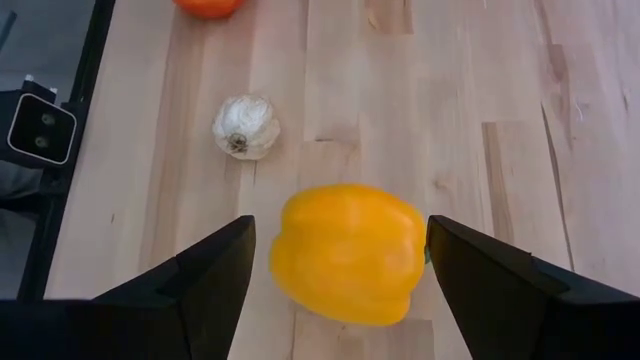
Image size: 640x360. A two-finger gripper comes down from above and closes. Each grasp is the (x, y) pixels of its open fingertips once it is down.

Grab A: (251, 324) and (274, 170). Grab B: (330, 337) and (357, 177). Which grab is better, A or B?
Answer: B

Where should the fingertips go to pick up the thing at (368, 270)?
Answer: [[270, 234], [426, 271]]

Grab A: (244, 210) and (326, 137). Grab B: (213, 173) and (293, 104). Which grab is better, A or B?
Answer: B

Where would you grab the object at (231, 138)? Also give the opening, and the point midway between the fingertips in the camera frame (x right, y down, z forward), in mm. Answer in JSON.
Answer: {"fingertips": [[213, 163], [289, 108]], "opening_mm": 67, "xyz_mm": [-49, -30, 237]}

